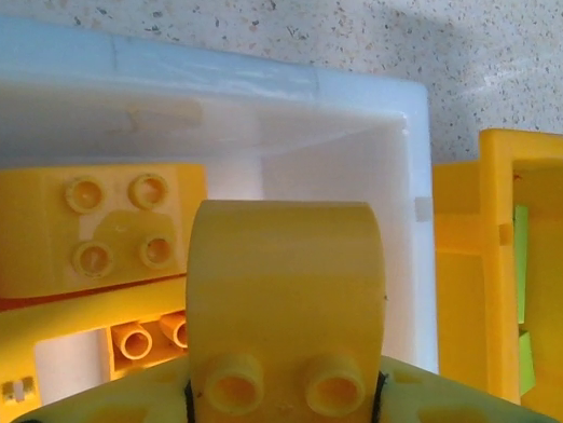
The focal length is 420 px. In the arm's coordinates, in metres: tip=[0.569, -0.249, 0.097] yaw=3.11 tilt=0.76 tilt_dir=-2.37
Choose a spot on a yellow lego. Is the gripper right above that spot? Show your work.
Yellow lego: pixel (283, 289)
Spot straight below the gripper: (282, 378)
Gap right in the picture: about -0.015 m
Gap up in the picture: about 0.023 m
Picture right, in the arm's axes = (cos(yaw), sin(yaw)) = (cos(3.11), sin(3.11)) = (-1.000, 0.032)
Picture up, in the arm's axes = (-sin(yaw), cos(yaw)) = (-0.032, -1.000)
Move = gap right * picture right + gap up * picture up = -0.015 * (-1.000, 0.032) + 0.023 * (-0.032, -1.000) = (0.014, -0.023) m
New position = tip + move = (0.569, -0.249) + (0.014, -0.023) = (0.583, -0.272) m
Length of the move = sqrt(0.014^2 + (-0.023)^2) = 0.027 m
Lined up (within 0.02 m)? 0.027 >= 0.02, so no
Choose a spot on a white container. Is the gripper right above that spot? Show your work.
White container: pixel (202, 73)
Spot straight below the gripper: (282, 378)
Gap right in the picture: about -0.021 m
Gap up in the picture: about 0.063 m
Picture right, in the arm's axes = (cos(yaw), sin(yaw)) = (cos(3.11), sin(3.11)) = (-1.000, 0.032)
Picture up, in the arm's axes = (-sin(yaw), cos(yaw)) = (-0.032, -1.000)
Move = gap right * picture right + gap up * picture up = -0.021 * (-1.000, 0.032) + 0.063 * (-0.032, -1.000) = (0.019, -0.064) m
New position = tip + move = (0.569, -0.249) + (0.019, -0.064) = (0.588, -0.313) m
Length of the move = sqrt(0.019^2 + (-0.064)^2) = 0.067 m
Lined up (within 0.02 m)? 0.067 >= 0.02, so no
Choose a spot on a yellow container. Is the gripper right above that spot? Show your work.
Yellow container: pixel (493, 246)
Spot straight below the gripper: (282, 378)
Gap right in the picture: about 0.082 m
Gap up in the picture: about 0.029 m
Picture right, in the arm's axes = (cos(yaw), sin(yaw)) = (cos(3.11), sin(3.11)) = (-1.000, 0.032)
Picture up, in the arm's axes = (-sin(yaw), cos(yaw)) = (-0.032, -1.000)
Move = gap right * picture right + gap up * picture up = 0.082 * (-1.000, 0.032) + 0.029 * (-0.032, -1.000) = (-0.083, -0.026) m
New position = tip + move = (0.569, -0.249) + (-0.083, -0.026) = (0.486, -0.275) m
Length of the move = sqrt((-0.083)^2 + (-0.026)^2) = 0.087 m
Lined up (within 0.02 m)? 0.087 >= 0.02, so no
